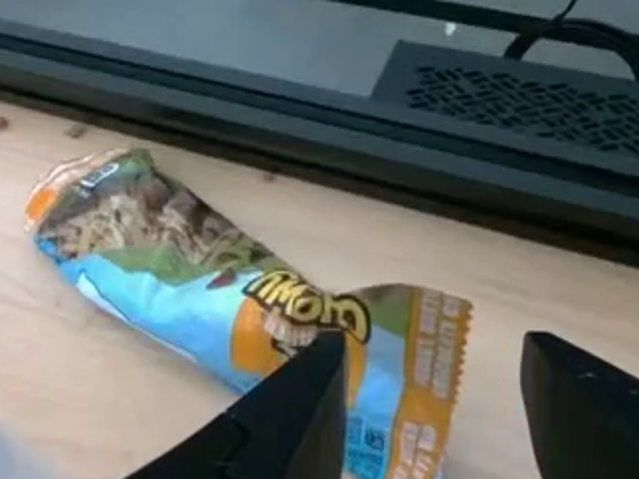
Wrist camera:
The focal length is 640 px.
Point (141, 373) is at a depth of 16.3 cm.
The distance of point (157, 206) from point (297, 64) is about 136.3 cm.
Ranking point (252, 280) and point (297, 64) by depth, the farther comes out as point (297, 64).
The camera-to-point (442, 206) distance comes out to 17.3 cm.
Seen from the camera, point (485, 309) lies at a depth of 15.6 cm.
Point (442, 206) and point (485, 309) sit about 3.2 cm from each other.
